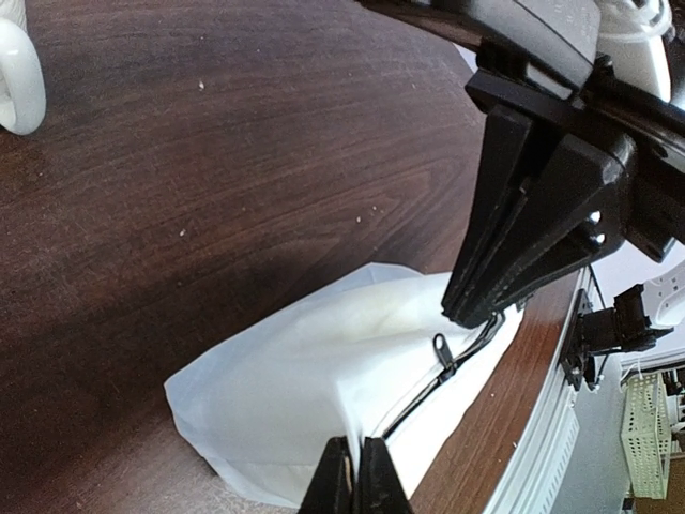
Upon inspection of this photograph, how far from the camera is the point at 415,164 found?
1.107 feet

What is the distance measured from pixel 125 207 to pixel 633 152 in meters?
0.221

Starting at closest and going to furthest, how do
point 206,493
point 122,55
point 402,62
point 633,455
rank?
point 206,493, point 122,55, point 402,62, point 633,455

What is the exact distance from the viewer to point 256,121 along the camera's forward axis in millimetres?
235

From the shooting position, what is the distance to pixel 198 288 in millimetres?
180

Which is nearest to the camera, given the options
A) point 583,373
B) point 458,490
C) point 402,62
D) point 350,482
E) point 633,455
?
point 350,482

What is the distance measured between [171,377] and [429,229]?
24.2cm

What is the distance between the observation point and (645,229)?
0.103 metres

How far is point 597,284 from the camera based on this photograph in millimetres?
643

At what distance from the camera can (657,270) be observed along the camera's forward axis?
1.785 feet

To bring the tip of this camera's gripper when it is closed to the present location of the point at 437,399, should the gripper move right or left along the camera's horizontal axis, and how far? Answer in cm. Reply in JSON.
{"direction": "right", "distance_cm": 3.1}

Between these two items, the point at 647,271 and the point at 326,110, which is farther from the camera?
the point at 647,271

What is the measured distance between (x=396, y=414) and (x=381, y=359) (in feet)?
0.063

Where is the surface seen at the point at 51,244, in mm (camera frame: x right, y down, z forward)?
(-149, -12, 136)

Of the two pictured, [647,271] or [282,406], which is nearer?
[282,406]

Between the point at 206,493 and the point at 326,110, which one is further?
the point at 326,110

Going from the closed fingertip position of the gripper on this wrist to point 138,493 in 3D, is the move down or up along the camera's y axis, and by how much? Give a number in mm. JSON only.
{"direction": "down", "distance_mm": 54}

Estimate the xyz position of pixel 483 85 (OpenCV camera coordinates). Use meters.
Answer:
(0.049, -0.068, 0.117)

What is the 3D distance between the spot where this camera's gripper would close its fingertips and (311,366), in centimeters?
3.1

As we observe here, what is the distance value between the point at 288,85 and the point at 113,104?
0.463 feet

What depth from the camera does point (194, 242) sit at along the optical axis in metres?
0.186

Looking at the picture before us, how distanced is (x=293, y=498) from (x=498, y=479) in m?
0.261

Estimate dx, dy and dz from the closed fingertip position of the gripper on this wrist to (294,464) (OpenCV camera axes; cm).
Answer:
(-2.0, 1.2, 1.3)

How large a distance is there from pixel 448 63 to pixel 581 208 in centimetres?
51.8

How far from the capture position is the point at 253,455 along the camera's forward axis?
119 mm

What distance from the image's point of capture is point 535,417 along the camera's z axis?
0.349m

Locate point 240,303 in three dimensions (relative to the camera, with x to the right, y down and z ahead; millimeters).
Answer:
(-62, 20, 192)
